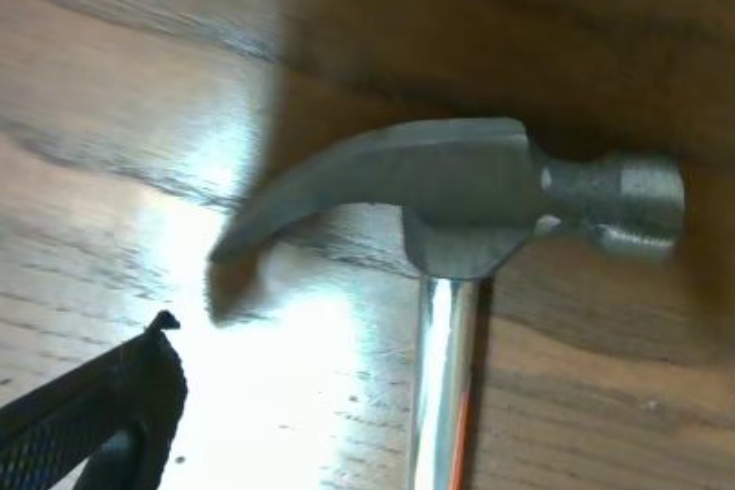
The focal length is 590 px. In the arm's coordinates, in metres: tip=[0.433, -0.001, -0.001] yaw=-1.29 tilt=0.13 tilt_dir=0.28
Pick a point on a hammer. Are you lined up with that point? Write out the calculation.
Hammer: at (486, 193)
Spot straight below the gripper: (457, 344)
Offset right in the image: about 0.004 m
Offset up in the image: about 0.032 m
Image right, in the arm's axes = (cos(yaw), sin(yaw)) = (cos(-1.29), sin(-1.29)) = (0.277, -0.961)
Image up, in the arm's axes = (-sin(yaw), cos(yaw)) = (0.961, 0.277)
Move = offset right * image right + offset up * image up = 0.004 * (0.277, -0.961) + 0.032 * (0.961, 0.277) = (0.032, 0.005) m
New position = tip + move = (0.433, -0.001) + (0.032, 0.005) = (0.465, 0.004) m
Length of the move = sqrt(0.032^2 + 0.005^2) = 0.032 m
Lined up (within 0.02 m)? 0.032 >= 0.02, so no
